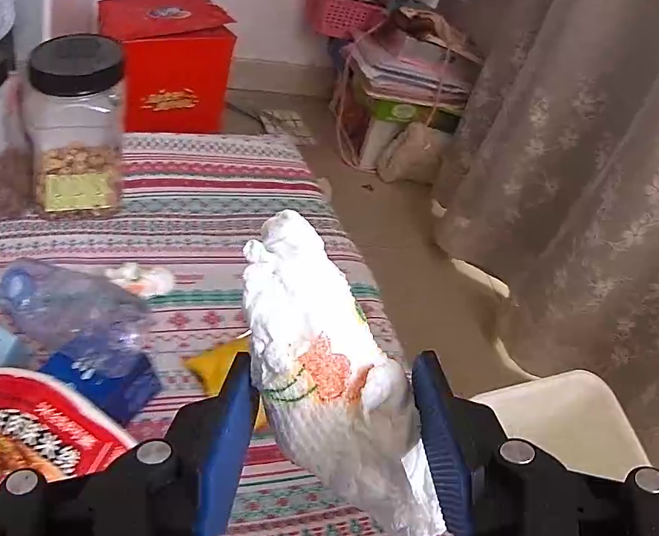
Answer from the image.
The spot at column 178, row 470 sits 3.0 in from the camera.
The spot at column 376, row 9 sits 38.8 in from the camera.
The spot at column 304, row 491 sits 11.7 in from the camera.
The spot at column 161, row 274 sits 14.6 in from the camera.
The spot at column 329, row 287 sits 4.9 in from the camera.
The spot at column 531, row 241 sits 31.8 in from the camera.
